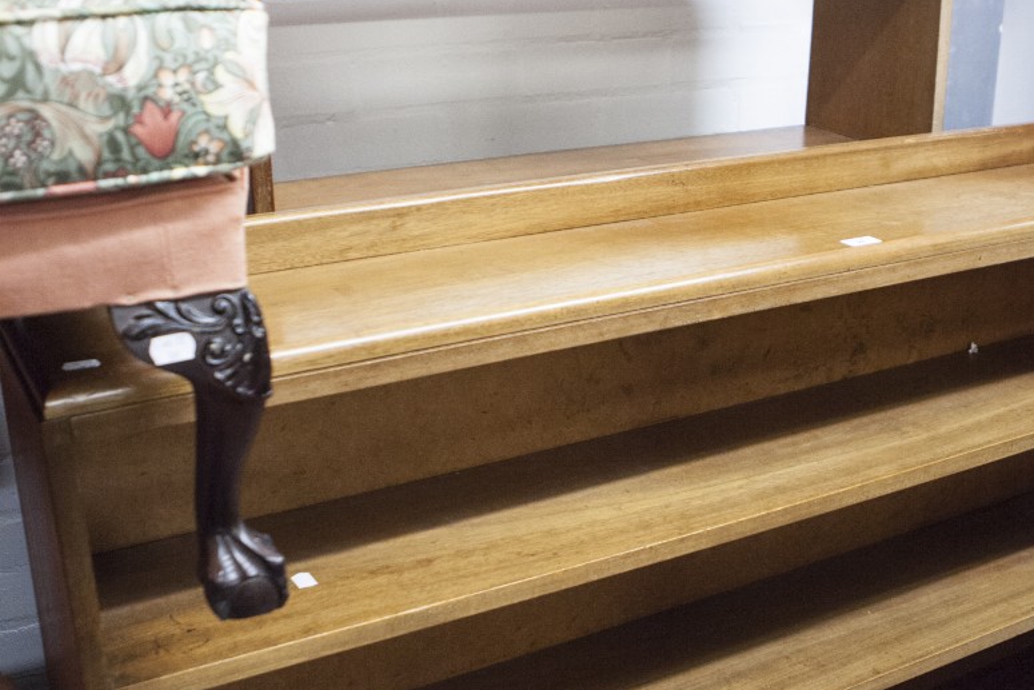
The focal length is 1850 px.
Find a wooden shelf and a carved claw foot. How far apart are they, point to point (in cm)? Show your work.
Wooden shelf: pixel (657, 255), depth ≈ 183.2 cm
Carved claw foot: pixel (220, 434), depth ≈ 148.5 cm
Offset in the image plane ≈ 38.3 cm
Depth offset = 183.2 − 148.5 = 34.7 cm
Distance = √(offset in the image plane² + depth offset²) = √(38.3² + 34.7²) = 51.7 cm
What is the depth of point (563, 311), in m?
1.683
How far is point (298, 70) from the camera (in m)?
2.193
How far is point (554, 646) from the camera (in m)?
2.186
